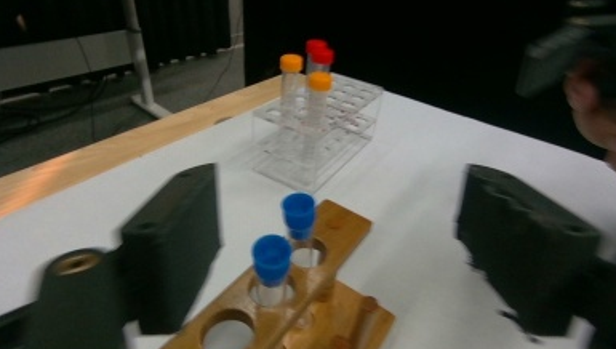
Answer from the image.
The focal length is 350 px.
Comparing pixel <229, 287> with pixel <559, 213>, the nearer to the camera is pixel <559, 213>.
Seen from the camera, pixel <264, 325> lies at a depth of 15.2 centimeters.
The wooden test-tube rack at <288, 319> is at a depth of 15.6 centimeters.
